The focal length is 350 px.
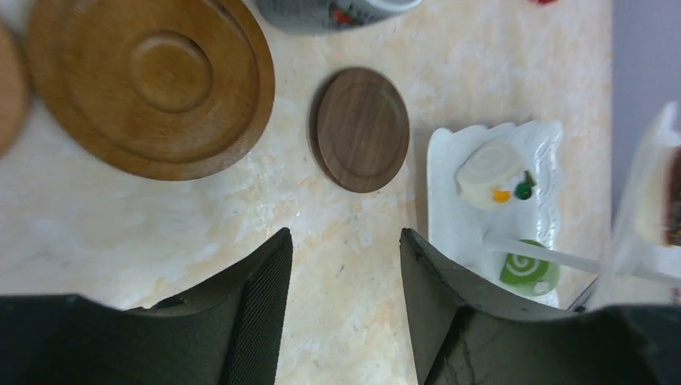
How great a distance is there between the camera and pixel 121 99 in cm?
16.1

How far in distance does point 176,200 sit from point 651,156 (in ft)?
0.947

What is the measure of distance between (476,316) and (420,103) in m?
0.255

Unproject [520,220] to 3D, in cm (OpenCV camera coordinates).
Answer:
(20.0, 3.3, 39.5)

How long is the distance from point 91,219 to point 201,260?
5.7 cm

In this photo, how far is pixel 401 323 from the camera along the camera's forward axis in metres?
0.303

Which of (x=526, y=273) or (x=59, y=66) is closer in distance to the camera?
(x=59, y=66)

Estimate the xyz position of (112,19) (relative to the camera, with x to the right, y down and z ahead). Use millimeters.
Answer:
(-106, -78, 155)

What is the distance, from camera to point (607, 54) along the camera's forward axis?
547 mm

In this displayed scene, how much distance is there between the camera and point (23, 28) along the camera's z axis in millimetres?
142

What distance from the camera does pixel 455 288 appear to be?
3.31 inches

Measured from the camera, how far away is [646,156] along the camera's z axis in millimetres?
219

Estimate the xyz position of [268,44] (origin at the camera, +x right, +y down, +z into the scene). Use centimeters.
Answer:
(-4.7, -9.0, 21.0)

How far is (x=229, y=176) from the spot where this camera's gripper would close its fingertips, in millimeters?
91

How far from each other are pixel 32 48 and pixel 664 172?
339 millimetres

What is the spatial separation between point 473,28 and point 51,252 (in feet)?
1.184

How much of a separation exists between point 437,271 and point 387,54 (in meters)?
0.215

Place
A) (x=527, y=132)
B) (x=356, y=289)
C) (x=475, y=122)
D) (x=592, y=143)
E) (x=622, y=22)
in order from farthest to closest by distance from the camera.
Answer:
(x=622, y=22) → (x=592, y=143) → (x=527, y=132) → (x=475, y=122) → (x=356, y=289)

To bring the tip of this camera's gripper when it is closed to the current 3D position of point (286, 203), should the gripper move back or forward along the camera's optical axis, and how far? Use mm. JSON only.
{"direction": "forward", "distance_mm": 77}

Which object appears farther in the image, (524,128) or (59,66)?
(524,128)

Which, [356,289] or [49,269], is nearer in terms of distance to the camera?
[49,269]

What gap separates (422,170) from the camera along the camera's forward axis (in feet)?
0.995

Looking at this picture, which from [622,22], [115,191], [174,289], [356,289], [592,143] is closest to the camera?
[115,191]

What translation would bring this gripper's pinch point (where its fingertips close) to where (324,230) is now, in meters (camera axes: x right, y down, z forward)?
(-0.015, 0.008, 0.096)

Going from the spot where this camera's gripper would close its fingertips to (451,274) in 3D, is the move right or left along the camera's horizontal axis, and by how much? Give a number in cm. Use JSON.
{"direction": "right", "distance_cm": 2.9}

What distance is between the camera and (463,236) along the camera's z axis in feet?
1.124

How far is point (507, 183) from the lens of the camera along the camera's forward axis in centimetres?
29.1
